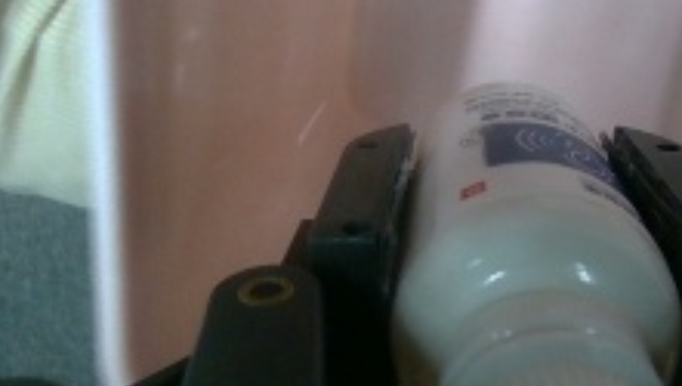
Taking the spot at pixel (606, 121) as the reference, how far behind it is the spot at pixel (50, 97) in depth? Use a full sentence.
The camera's distance to the spot at pixel (50, 97) is greater than its distance to the spot at pixel (606, 121) by 77 mm.
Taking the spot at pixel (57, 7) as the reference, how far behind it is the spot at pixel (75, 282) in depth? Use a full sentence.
The camera's distance to the spot at pixel (75, 282) is greater than its distance to the spot at pixel (57, 7) by 801 mm.
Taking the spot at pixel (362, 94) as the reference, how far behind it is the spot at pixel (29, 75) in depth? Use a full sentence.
The camera's distance to the spot at pixel (29, 75) is greater than its distance to the spot at pixel (362, 94) by 61 mm.
